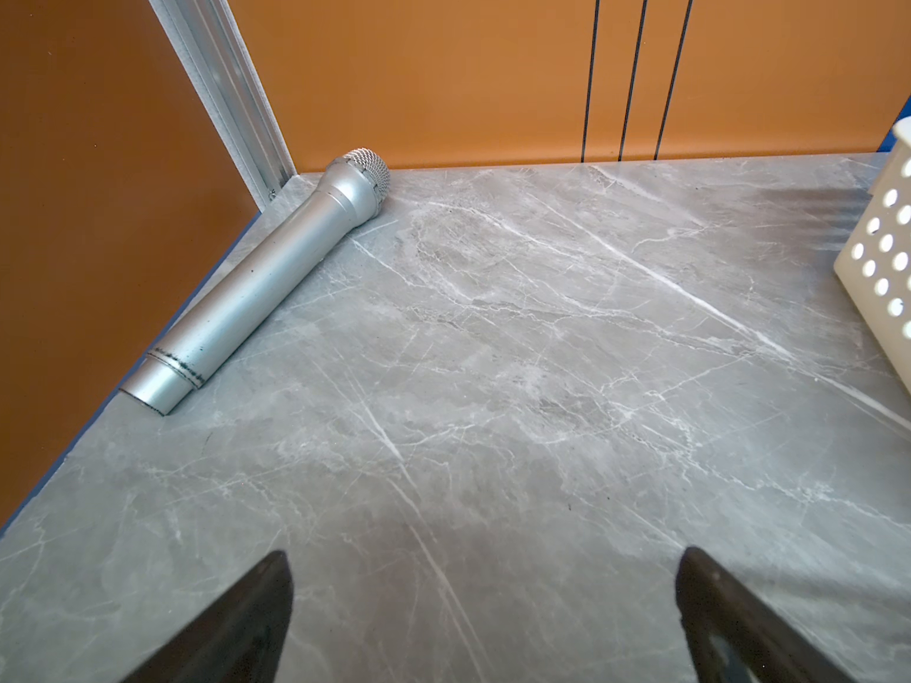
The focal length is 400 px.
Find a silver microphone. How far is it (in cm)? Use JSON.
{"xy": [214, 327], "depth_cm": 23.4}
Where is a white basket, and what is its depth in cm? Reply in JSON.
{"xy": [908, 255], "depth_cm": 18.9}
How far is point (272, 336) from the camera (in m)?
0.256
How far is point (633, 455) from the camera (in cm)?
18.6
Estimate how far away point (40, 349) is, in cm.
23.0
